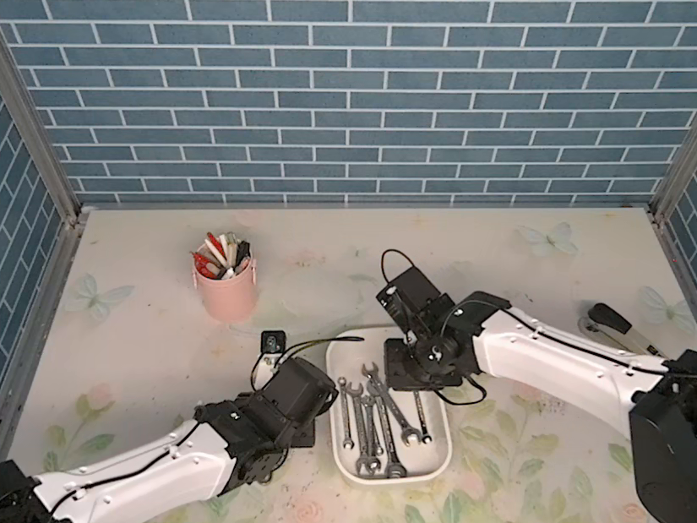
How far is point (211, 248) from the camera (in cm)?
102.1
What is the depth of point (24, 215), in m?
1.105
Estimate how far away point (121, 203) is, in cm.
127.5
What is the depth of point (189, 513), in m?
0.858
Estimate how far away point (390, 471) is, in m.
0.904
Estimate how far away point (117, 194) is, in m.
1.254
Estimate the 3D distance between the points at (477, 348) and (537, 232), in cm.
63.3
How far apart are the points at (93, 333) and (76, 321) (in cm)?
4.3
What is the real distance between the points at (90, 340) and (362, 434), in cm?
48.5
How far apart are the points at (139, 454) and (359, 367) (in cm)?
50.3
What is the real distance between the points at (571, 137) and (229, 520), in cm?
86.9
